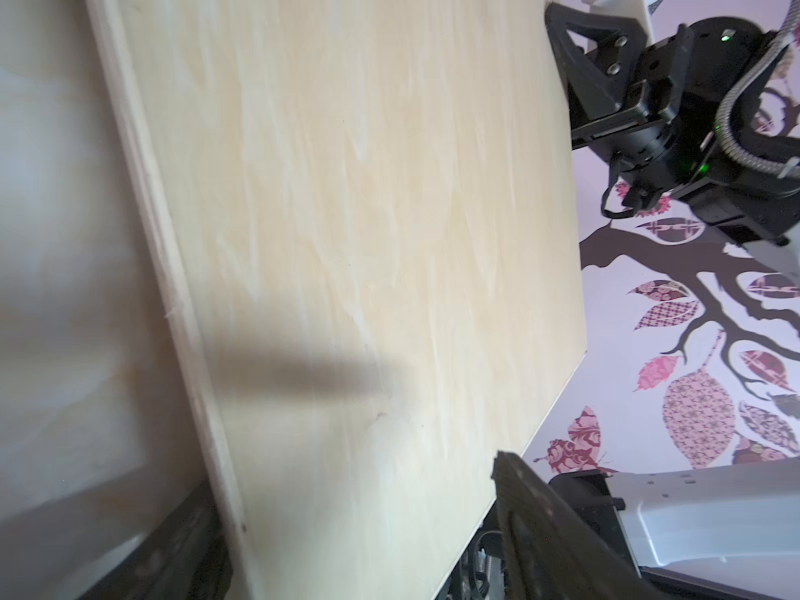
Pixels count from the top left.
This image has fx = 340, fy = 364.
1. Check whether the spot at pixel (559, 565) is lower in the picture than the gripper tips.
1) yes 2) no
1)
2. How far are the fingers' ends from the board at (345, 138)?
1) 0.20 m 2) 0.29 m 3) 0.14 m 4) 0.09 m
4)
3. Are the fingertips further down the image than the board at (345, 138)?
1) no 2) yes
2)
